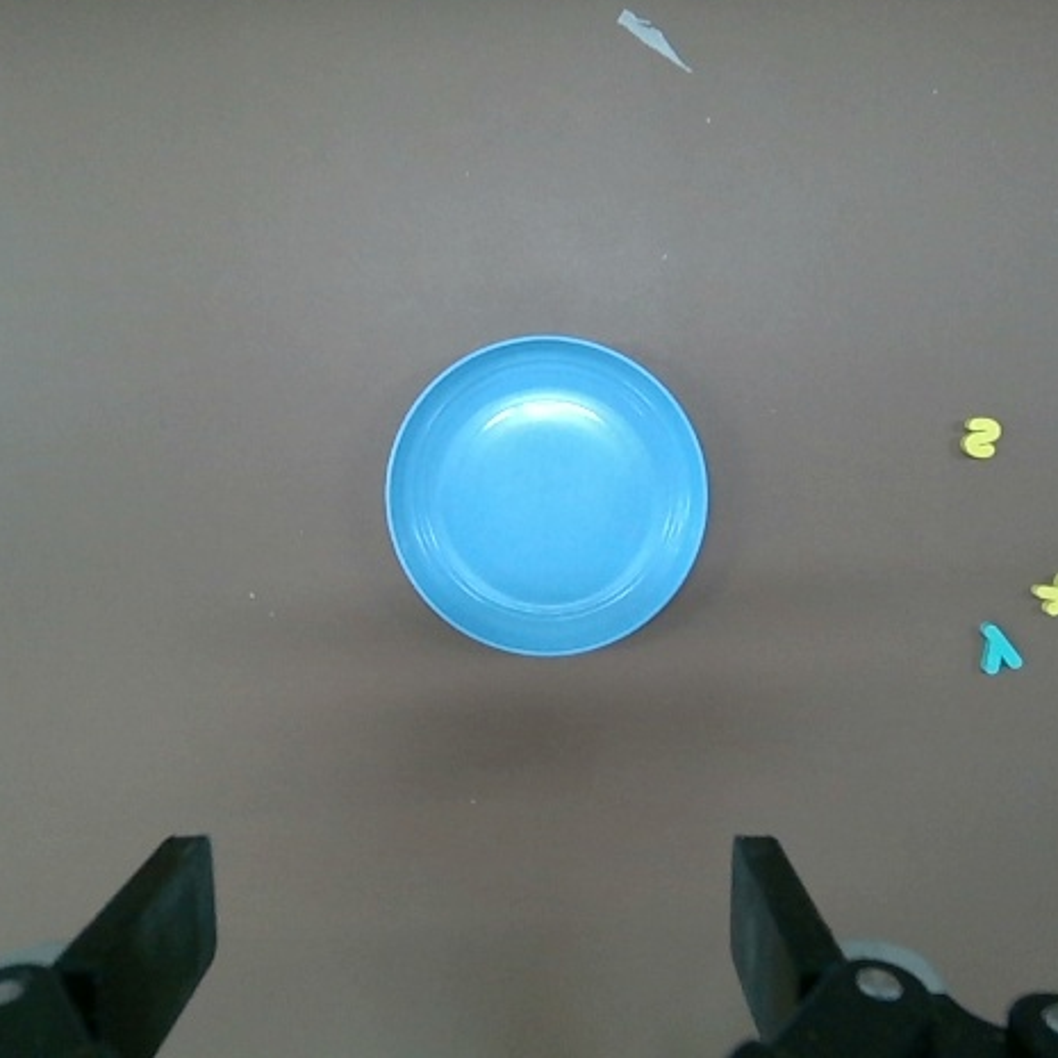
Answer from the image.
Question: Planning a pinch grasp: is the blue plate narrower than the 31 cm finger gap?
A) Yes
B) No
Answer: A) Yes

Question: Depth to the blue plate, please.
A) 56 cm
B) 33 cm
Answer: A) 56 cm

